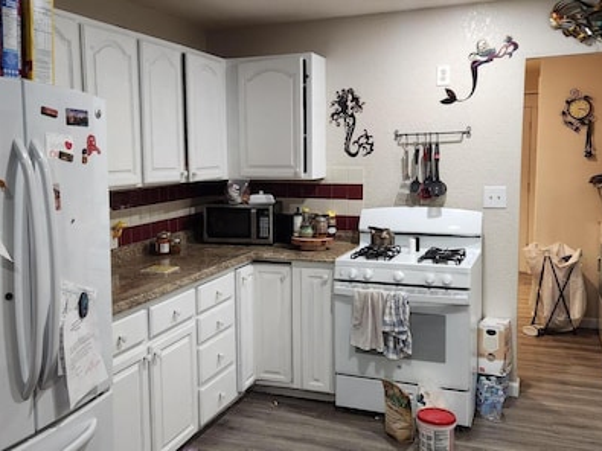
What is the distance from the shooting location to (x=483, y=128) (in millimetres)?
3652

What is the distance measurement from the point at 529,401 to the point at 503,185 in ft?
4.04

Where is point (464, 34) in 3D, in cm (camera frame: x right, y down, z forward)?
(92, -108, 363)

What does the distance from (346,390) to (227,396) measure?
0.64 metres

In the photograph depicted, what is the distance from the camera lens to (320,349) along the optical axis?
3.54m

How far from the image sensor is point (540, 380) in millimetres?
3999

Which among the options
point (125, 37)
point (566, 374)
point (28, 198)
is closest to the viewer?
point (28, 198)

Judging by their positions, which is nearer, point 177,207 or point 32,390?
point 32,390

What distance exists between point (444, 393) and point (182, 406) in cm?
130

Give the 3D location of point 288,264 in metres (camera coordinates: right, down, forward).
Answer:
(-0.07, 0.22, 3.56)

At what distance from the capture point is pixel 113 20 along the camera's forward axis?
10.8ft

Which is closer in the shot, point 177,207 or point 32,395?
point 32,395

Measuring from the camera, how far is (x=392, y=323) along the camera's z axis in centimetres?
320

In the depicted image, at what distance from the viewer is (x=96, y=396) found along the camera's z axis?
2074 mm

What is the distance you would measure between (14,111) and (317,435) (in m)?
2.26

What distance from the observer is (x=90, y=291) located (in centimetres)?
195

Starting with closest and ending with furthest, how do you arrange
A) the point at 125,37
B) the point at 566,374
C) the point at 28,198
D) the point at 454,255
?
the point at 28,198 < the point at 125,37 < the point at 454,255 < the point at 566,374

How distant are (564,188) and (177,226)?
10.8 ft

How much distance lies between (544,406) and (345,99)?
211 cm

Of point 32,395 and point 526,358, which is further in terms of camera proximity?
point 526,358

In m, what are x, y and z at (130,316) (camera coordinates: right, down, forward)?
(-0.66, 0.35, 2.45)

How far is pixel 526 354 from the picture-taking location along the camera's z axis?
4511mm

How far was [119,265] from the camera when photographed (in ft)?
10.6
